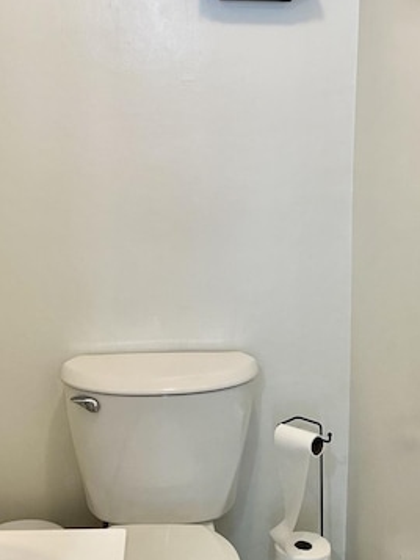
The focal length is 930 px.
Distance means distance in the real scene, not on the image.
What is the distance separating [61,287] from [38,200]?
9.1 inches

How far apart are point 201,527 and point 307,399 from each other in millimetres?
453

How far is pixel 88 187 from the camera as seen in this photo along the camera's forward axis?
7.57 feet

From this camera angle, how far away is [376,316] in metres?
2.16

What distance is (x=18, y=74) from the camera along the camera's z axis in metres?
2.23

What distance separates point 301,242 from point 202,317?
1.05 feet

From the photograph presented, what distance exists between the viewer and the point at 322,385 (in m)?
2.47

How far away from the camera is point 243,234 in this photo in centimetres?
237

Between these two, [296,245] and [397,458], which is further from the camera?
[296,245]

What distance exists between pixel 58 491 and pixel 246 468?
0.50 metres

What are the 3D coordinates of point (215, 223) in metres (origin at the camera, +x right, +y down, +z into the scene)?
(0.01, -0.15, 2.36)

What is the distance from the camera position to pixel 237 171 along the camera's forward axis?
234 cm

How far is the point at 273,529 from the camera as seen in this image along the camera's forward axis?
2.43m

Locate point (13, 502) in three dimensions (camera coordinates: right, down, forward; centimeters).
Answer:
(-51, 57, 248)

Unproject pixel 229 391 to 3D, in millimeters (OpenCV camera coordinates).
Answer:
(47, 265, 2271)

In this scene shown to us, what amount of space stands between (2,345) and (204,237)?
0.58 meters

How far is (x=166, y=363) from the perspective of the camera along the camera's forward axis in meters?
2.32

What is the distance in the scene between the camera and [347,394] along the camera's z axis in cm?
248

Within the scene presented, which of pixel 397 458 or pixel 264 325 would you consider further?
pixel 264 325

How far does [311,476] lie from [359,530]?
0.63ft
